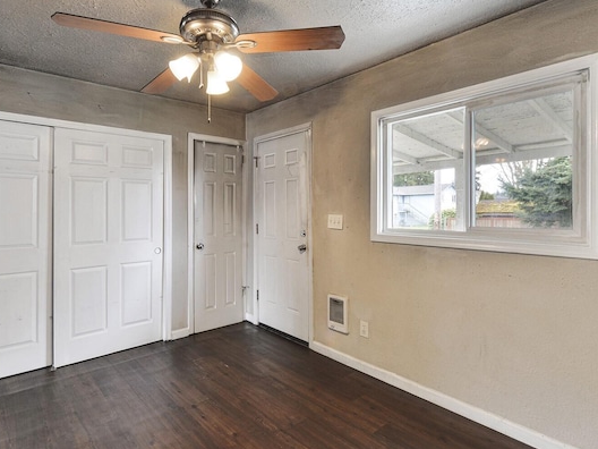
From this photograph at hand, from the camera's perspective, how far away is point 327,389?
2.57 meters

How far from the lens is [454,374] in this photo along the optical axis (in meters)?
2.30

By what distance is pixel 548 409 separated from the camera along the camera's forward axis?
193cm

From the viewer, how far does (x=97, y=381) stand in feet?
8.65

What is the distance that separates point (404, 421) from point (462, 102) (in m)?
2.01

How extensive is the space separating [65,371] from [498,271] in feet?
10.6

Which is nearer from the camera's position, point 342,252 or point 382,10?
point 382,10

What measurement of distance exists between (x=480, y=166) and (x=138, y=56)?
2.43 meters

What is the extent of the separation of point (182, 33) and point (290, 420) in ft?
7.33

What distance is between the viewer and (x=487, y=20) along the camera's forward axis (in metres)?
2.06

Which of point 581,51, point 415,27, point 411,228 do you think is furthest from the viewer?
point 411,228

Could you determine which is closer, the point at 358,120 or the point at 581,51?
the point at 581,51

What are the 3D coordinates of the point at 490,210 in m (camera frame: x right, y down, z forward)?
(1.18, -0.09, 2.20)

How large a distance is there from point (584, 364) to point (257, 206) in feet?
9.65

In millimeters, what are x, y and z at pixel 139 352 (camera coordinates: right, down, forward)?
(-1432, 1142, 3168)

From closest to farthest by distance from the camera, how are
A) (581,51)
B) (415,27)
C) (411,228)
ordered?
(581,51), (415,27), (411,228)

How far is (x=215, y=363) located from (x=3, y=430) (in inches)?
53.9

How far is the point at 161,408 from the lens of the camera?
2285mm

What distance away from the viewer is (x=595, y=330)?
178 centimetres

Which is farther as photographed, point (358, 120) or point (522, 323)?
point (358, 120)

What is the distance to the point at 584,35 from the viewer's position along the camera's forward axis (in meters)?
1.76

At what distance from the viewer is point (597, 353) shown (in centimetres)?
178

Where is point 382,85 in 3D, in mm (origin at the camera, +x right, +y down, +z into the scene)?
(623, -1044, 2653)
